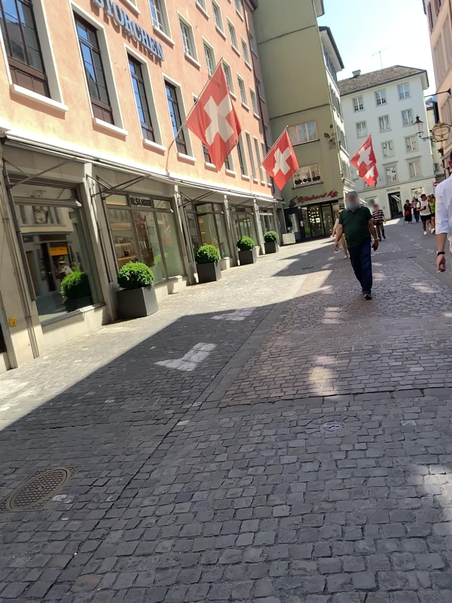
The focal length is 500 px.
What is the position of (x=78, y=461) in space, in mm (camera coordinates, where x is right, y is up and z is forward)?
(-1023, -1110, 3453)

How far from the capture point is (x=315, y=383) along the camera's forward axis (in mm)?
4160

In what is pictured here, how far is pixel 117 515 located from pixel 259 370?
7.97ft

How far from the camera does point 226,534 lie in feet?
7.56

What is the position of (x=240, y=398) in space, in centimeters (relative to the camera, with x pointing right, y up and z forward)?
(11, -81, 417)

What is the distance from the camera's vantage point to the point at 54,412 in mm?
4594

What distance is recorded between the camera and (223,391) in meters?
4.44

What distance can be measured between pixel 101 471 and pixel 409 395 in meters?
2.15

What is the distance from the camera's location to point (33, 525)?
2.74 metres

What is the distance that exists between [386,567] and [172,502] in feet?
3.96

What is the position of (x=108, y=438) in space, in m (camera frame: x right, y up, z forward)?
(-0.89, -1.04, 3.78)

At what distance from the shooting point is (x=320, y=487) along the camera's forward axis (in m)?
2.53

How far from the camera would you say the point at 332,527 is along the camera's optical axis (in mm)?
2188

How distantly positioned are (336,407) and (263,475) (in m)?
0.99

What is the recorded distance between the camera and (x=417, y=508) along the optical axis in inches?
87.4

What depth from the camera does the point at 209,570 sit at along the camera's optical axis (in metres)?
2.08
